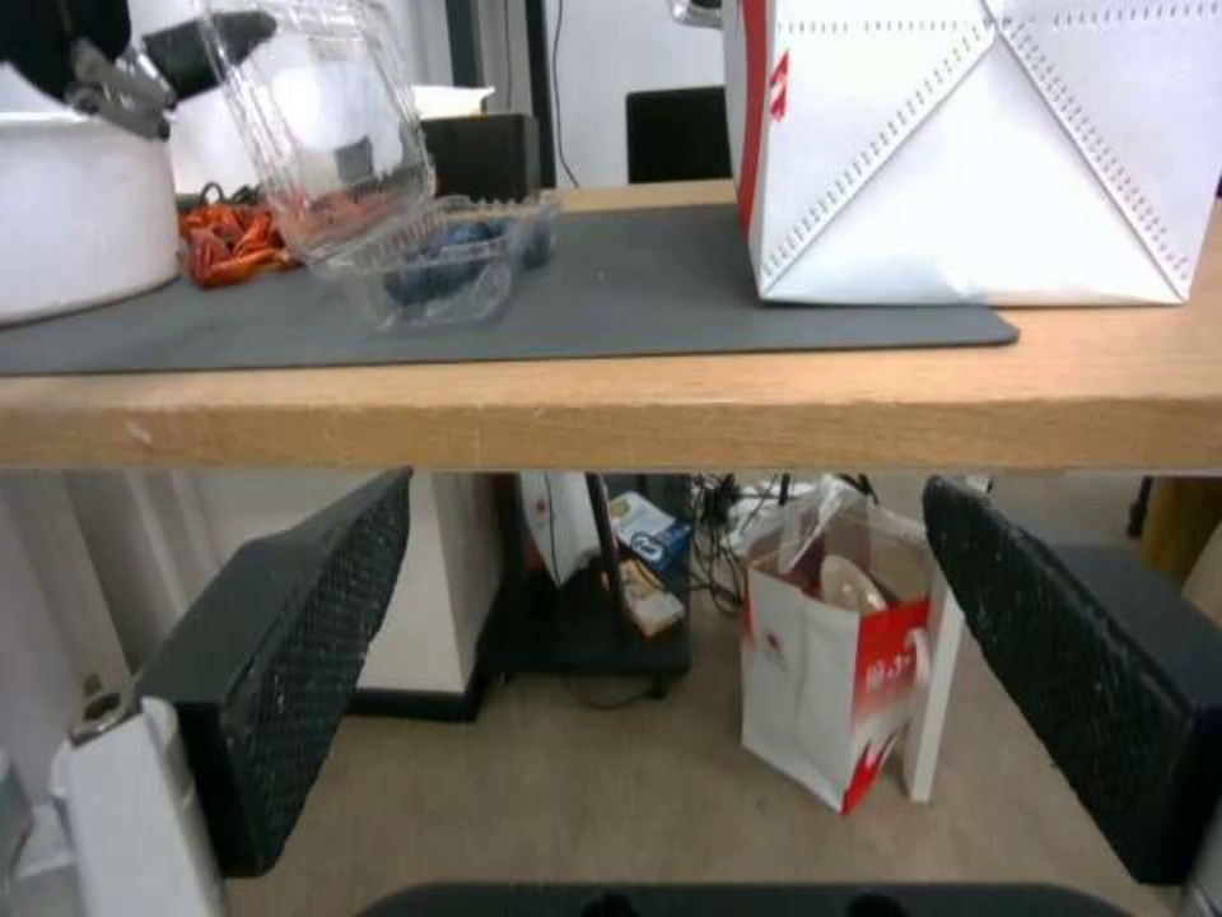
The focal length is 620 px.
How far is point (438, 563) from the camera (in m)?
1.119
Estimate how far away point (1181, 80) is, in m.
0.260
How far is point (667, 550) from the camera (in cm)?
144.5
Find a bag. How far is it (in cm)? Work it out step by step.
Location: (834, 676)
Edges: (743, 639), (928, 654)
Span in pixels = sqrt((928 - 743)**2 + (654 - 639)**2) = 186 px
Real span ~ 29.2 cm
Distance from the camera = focal length * real span / span in pixels = 620 * 29.2 / 186 = 97.3 cm
